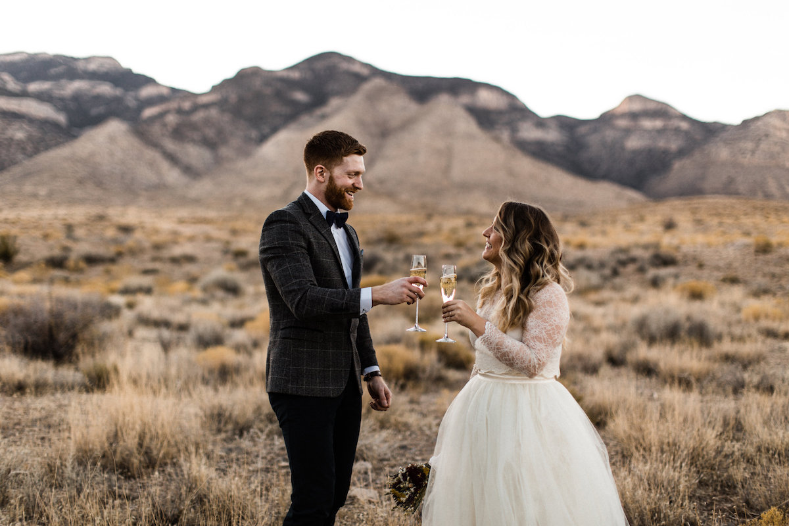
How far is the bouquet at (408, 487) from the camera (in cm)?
276.8
